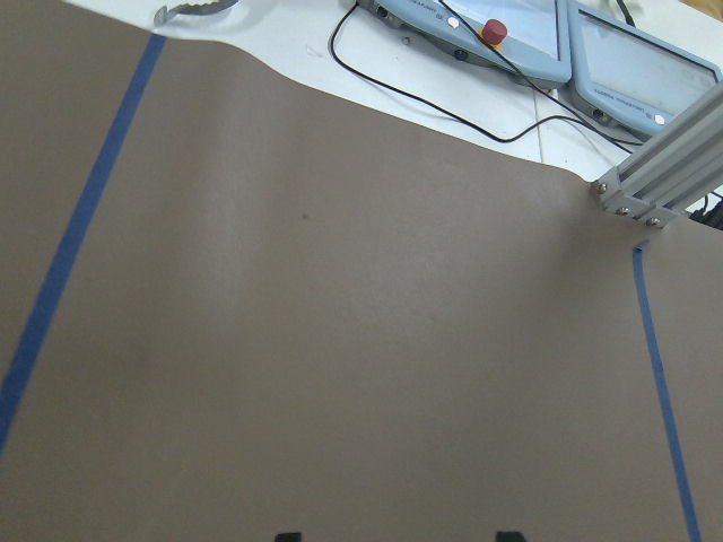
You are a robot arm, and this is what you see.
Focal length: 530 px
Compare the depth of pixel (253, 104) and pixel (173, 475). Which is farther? Pixel (253, 104)
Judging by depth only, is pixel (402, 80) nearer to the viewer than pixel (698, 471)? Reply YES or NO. NO
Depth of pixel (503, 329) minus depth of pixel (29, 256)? 5.4 centimetres
